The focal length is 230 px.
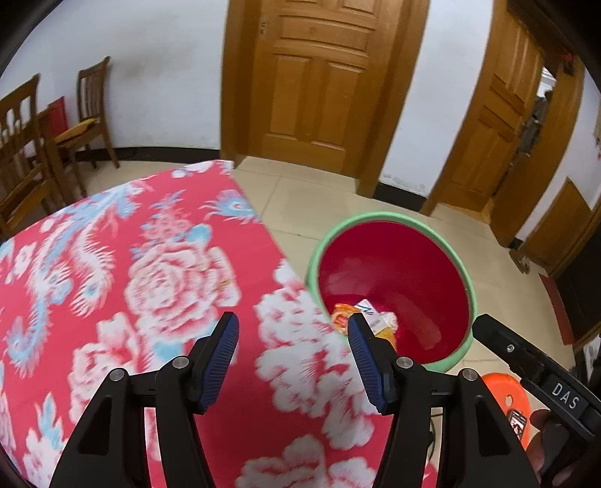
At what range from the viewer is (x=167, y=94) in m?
1.012

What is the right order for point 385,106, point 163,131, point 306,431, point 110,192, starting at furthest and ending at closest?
1. point 163,131
2. point 385,106
3. point 110,192
4. point 306,431

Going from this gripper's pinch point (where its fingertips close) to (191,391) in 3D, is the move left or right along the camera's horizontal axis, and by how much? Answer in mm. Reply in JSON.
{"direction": "left", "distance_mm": 35}

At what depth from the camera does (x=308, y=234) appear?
42.63 inches

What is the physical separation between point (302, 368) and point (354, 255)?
0.247 m

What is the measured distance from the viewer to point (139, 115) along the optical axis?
3.633 ft

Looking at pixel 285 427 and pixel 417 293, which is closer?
pixel 285 427

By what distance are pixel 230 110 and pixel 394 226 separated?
1.200 meters

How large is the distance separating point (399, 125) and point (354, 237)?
1036 millimetres

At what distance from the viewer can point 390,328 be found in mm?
421

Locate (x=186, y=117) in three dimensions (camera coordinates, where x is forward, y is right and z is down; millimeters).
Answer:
(1143, -680, -877)

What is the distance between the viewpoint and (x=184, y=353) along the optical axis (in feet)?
0.520

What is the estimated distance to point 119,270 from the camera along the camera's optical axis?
196mm

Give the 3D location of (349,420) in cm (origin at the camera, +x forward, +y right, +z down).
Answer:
(14.1, 4.1, 12.4)

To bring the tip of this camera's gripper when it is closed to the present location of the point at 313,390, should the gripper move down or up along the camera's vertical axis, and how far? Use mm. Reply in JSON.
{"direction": "down", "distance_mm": 66}

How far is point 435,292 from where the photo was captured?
1.136ft

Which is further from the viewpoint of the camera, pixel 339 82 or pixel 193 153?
pixel 193 153

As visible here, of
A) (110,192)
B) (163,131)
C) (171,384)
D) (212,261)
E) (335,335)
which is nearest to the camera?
(171,384)

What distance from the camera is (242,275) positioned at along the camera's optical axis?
217mm

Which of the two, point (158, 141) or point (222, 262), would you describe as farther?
point (158, 141)

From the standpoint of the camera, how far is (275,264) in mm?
232

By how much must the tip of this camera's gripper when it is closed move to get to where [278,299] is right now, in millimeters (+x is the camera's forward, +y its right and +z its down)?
(75, -15, 3)

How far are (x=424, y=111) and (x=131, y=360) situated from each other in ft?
4.566

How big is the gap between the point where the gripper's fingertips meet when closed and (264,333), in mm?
64

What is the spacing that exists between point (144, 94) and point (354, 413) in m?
1.795

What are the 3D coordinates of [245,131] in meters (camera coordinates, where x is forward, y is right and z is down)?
(1.333, -0.325, -0.825)

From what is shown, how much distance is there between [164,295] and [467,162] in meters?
1.902
